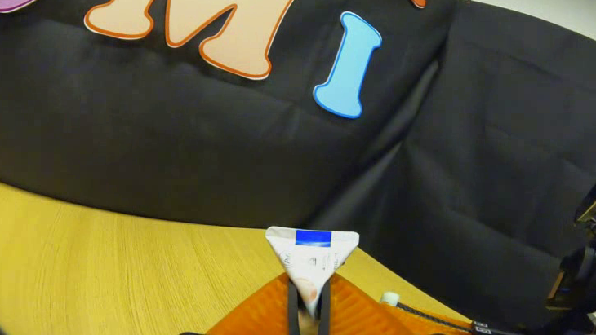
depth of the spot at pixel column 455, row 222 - 622 mm.
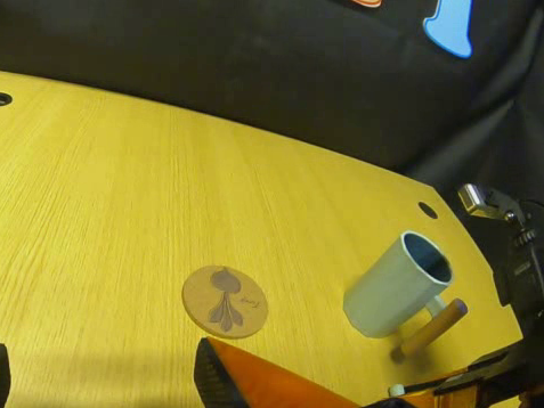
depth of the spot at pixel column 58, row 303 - 222 mm.
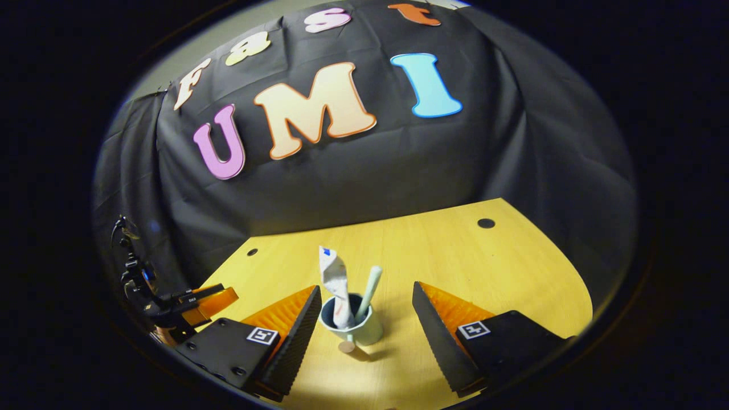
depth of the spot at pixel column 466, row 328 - 63 mm.
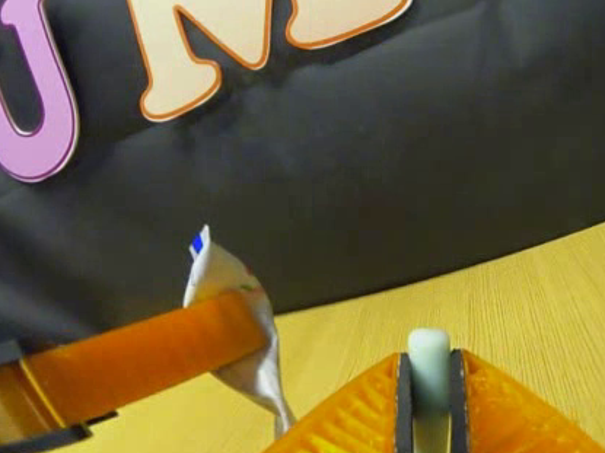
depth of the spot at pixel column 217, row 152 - 584 mm.
